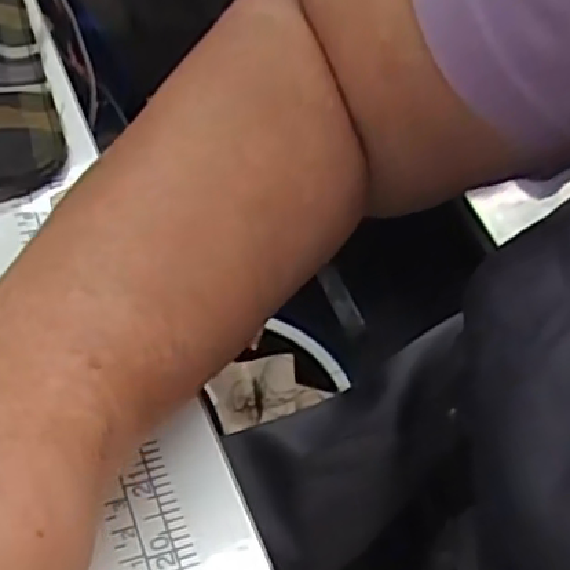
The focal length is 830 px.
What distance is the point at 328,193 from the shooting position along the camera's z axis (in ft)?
1.004

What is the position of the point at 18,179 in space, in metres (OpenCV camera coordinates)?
(-0.105, -0.041, 0.326)

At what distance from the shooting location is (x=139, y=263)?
242mm

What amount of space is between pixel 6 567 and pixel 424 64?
209mm

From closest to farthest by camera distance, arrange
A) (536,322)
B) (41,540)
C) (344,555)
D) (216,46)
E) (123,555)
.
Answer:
(41,540) < (123,555) < (536,322) < (216,46) < (344,555)

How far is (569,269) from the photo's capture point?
26.8 centimetres

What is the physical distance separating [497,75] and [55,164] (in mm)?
170

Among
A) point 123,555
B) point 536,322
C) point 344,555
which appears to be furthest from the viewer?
point 344,555

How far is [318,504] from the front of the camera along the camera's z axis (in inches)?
17.40

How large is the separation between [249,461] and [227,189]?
24.1 cm

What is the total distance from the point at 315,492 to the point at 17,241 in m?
0.215

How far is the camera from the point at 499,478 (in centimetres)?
27.6

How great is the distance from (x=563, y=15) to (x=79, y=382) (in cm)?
17.8

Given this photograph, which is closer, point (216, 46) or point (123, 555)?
point (123, 555)

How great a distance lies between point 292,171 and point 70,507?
0.144 metres

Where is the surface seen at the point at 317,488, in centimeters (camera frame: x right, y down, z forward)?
(1.8, 11.1, 44.8)

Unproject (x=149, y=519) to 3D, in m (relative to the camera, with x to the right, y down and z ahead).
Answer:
(-0.042, 0.073, 0.251)

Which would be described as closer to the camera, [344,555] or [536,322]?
[536,322]

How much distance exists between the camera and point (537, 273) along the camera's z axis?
280 millimetres

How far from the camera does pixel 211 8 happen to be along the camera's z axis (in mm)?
1306

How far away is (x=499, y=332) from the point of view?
0.942 ft

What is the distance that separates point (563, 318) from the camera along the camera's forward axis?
26.1 centimetres
